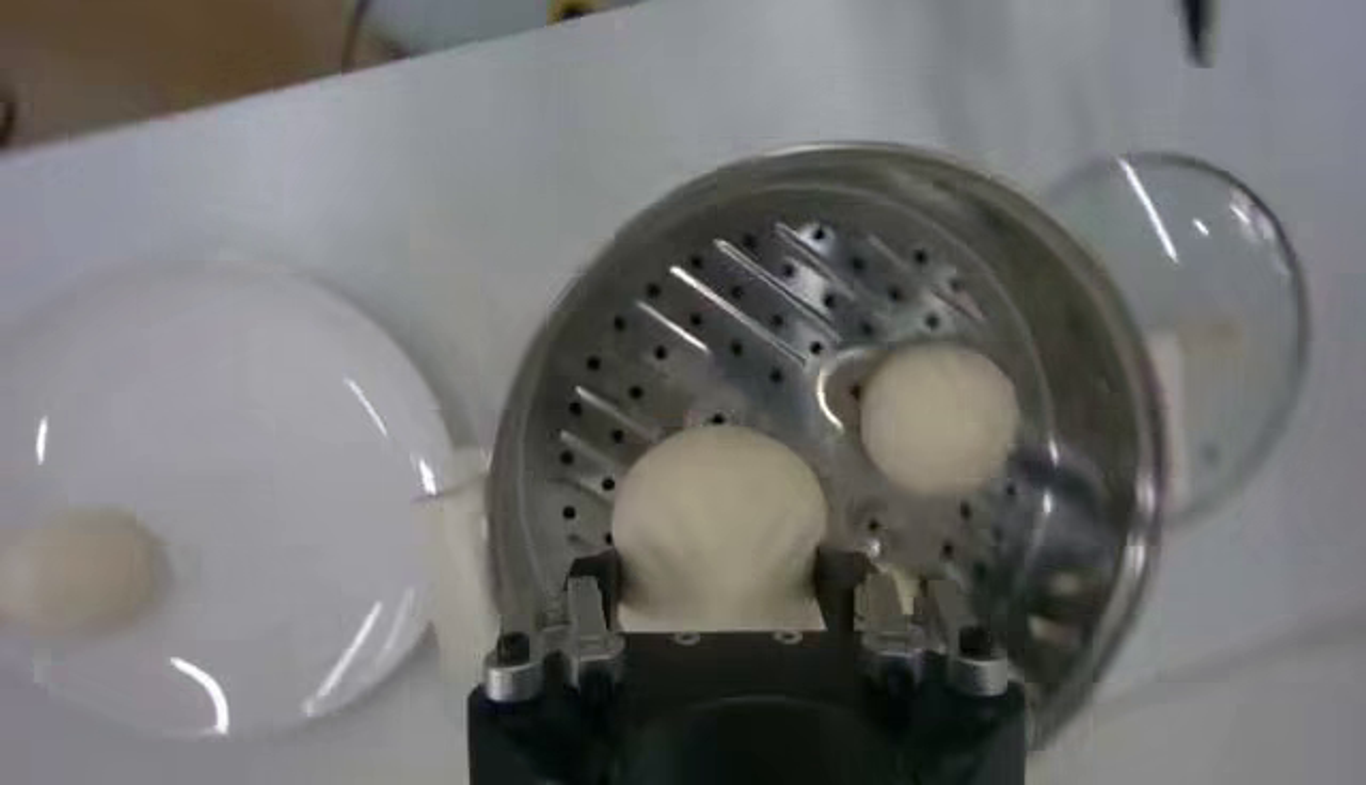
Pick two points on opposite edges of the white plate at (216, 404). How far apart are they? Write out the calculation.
True size ~ 31.9 cm
Edge pixels: (227, 265), (227, 734)
Size in pixels = 734 - 265 = 469 px
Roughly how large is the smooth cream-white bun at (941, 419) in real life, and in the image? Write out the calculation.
True size ~ 7.3 cm
Edge pixels: (861, 419), (1017, 419)
Size in pixels = 1017 - 861 = 156 px
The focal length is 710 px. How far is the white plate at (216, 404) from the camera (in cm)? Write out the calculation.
Depth = focal length * true size / size in pixels = 710 * 31.9 / 469 = 48.3 cm
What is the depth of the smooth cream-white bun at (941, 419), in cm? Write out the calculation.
Depth = focal length * true size / size in pixels = 710 * 7.3 / 156 = 33.2 cm
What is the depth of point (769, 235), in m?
0.340
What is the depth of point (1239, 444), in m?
0.555
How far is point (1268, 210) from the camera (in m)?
0.535
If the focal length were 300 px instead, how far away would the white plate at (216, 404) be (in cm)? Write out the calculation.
Depth = focal length * true size / size in pixels = 300 * 31.9 / 469 = 20.4 cm
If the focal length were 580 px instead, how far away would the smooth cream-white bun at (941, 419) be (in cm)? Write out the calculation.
Depth = focal length * true size / size in pixels = 580 * 7.3 / 156 = 27.1 cm
